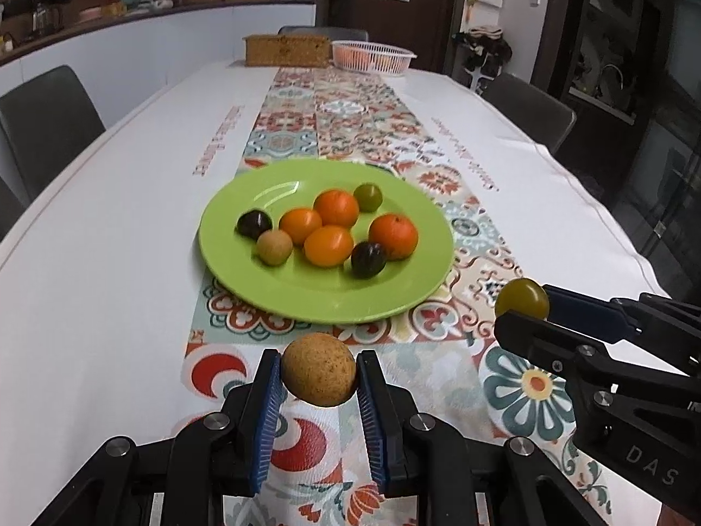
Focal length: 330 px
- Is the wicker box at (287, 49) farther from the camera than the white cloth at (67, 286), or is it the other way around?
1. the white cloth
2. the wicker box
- 2
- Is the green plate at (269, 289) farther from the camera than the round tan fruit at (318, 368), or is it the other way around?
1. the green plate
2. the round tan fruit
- 1
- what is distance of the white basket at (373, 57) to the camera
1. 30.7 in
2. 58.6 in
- 1
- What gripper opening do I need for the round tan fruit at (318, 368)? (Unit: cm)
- 2.6 cm
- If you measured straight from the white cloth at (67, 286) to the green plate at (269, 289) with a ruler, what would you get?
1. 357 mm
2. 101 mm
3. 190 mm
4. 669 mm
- 3
